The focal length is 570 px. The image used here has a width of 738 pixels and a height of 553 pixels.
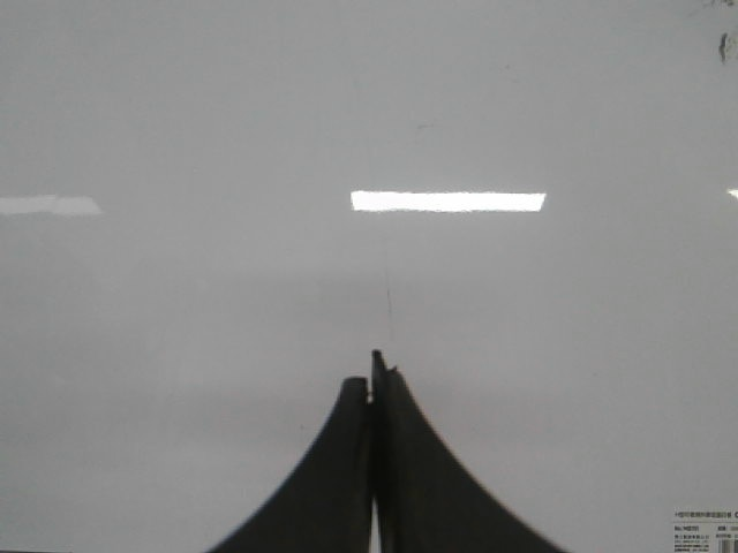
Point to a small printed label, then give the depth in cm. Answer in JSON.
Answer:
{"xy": [703, 536], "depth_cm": 29.2}

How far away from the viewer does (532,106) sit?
30.7 centimetres

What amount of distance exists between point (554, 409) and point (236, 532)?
0.849 ft

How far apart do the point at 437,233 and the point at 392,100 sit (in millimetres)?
77

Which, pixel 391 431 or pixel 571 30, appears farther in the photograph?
pixel 571 30

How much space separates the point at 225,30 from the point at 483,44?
14.4 centimetres

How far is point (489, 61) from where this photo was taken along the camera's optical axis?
0.309m

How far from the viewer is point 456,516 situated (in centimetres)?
6.7

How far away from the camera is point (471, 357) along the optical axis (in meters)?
0.298

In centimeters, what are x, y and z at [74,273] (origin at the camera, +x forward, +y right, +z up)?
(32.2, -16.4, -0.6)

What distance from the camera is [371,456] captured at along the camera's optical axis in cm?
8.8

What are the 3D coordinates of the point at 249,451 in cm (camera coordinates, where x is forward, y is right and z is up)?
(30.5, -6.2, -10.1)

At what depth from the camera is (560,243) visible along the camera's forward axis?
11.86 inches

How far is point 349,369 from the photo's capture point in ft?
0.999

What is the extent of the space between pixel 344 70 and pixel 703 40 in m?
0.193

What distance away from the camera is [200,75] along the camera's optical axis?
1.057 ft

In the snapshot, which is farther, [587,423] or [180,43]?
[180,43]

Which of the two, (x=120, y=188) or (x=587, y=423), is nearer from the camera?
(x=587, y=423)
